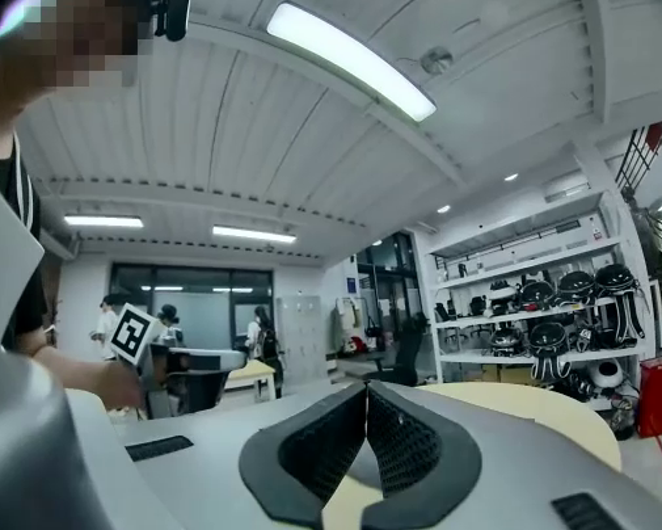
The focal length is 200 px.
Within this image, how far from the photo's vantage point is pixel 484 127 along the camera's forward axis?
57.34 inches

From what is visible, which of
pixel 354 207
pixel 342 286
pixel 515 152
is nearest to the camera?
pixel 515 152

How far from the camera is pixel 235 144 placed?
1.773 m

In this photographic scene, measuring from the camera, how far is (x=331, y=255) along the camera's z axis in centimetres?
480.4

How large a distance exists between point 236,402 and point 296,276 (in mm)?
2966

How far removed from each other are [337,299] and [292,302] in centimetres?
126.9

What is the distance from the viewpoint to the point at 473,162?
76.10 inches

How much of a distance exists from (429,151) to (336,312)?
13.212 ft

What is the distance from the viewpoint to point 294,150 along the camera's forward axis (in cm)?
192.7

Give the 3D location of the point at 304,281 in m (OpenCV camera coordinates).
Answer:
(-0.648, 0.397, 4.891)

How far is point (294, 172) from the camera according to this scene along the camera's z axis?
2.245 metres

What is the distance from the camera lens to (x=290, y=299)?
4.095 m

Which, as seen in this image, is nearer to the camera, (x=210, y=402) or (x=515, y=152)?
(x=210, y=402)

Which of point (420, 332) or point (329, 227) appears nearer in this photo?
point (420, 332)

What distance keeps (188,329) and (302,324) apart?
2394 mm

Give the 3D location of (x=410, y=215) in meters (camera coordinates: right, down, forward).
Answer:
(1.206, -0.782, 2.860)

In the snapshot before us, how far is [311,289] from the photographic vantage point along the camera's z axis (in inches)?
192.90

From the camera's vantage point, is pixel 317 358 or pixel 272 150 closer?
pixel 272 150

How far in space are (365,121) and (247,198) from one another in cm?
177.8

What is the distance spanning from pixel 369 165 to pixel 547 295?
2.211m

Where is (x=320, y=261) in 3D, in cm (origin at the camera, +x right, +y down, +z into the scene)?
(-27.1, -8.7, 515.2)

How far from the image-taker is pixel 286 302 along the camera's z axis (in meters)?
4.036

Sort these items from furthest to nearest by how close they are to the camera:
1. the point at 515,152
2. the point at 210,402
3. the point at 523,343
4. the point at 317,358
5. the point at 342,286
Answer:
1. the point at 342,286
2. the point at 317,358
3. the point at 515,152
4. the point at 523,343
5. the point at 210,402
